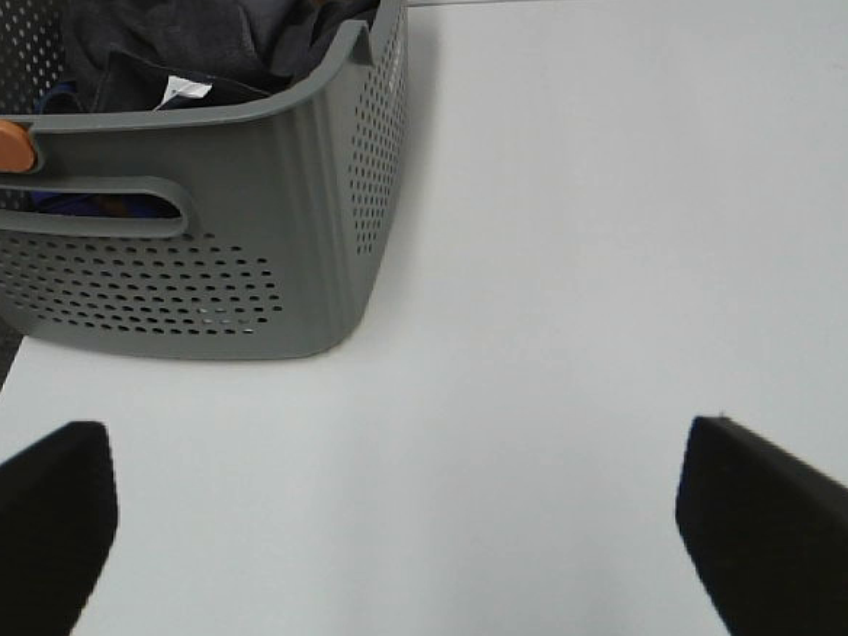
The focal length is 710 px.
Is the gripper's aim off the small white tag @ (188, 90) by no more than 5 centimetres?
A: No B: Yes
A
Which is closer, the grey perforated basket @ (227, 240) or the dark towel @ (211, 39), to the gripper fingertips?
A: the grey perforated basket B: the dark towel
A
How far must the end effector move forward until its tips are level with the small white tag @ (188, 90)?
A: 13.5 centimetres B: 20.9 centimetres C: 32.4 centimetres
C
